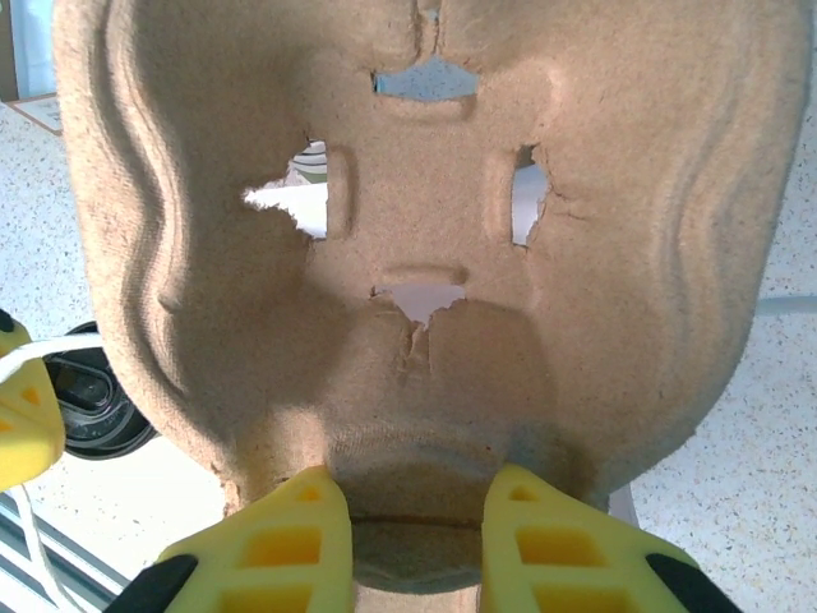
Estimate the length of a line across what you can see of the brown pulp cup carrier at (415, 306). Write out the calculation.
Physical span ≈ 10.2 cm
Edges: (93, 306), (753, 306)
Span in pixels = 753 − 93 = 660 px
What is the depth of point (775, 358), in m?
0.390
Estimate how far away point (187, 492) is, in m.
0.412
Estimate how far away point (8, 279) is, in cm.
45.1
